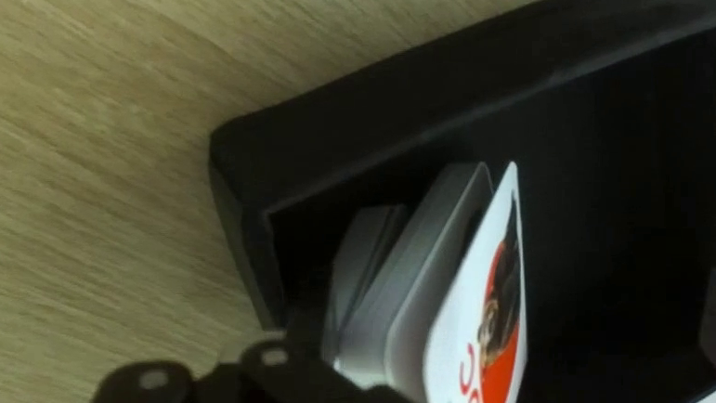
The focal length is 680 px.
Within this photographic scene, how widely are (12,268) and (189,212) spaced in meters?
0.053

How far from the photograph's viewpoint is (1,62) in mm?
189

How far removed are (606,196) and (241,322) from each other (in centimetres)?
15.1

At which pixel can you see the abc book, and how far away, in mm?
(491,316), 196 mm

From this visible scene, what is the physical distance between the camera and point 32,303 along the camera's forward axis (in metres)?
0.214

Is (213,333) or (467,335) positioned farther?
(213,333)

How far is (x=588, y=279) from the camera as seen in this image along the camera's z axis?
284 millimetres

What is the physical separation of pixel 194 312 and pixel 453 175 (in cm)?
9.9

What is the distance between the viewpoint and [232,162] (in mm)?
180

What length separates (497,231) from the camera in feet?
0.648

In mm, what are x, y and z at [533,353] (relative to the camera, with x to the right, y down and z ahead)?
(73, 63, 278)

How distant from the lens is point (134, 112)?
8.07 inches

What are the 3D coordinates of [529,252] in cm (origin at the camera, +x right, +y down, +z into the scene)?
(6.9, 2.0, 26.9)

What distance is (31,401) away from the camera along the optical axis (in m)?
0.226

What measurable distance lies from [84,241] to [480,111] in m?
0.128

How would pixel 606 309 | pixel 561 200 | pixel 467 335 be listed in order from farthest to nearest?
pixel 606 309 > pixel 561 200 > pixel 467 335

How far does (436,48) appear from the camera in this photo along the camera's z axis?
0.217 metres

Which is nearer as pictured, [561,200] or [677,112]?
[677,112]
